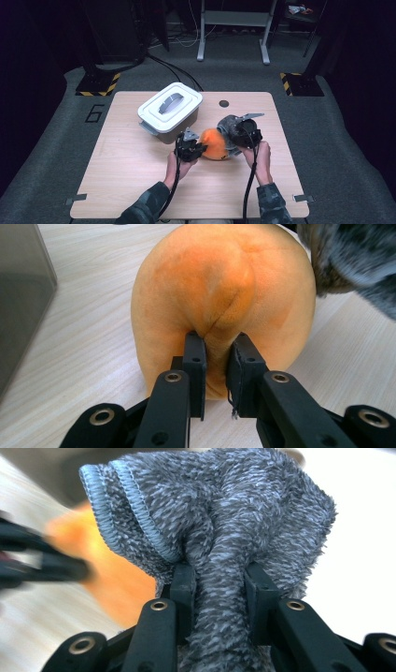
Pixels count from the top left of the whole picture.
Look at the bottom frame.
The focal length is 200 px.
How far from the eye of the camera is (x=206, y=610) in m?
0.08

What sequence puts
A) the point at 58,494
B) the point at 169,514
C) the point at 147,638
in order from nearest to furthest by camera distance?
the point at 147,638 → the point at 169,514 → the point at 58,494

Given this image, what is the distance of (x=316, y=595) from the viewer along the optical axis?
22.6cm

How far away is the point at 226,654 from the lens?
0.238 feet

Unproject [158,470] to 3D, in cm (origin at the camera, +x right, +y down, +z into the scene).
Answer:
(-1.6, -3.6, 8.2)

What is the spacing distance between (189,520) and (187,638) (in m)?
0.05

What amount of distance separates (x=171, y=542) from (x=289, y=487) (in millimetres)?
70

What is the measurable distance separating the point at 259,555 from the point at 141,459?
0.07m

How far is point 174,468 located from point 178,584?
0.161 ft

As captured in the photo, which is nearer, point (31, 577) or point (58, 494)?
point (31, 577)

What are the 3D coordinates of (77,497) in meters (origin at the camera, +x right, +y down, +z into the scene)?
(-0.165, -0.085, 0.275)

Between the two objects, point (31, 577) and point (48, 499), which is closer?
point (31, 577)

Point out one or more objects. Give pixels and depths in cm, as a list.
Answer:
- bunched grey towel [224, 542]: 8.8 cm

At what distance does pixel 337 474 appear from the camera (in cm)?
30.3

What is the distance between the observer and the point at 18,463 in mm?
214

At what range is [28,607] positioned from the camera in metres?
0.23

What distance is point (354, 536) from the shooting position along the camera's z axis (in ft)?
0.84

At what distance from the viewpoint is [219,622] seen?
77 millimetres
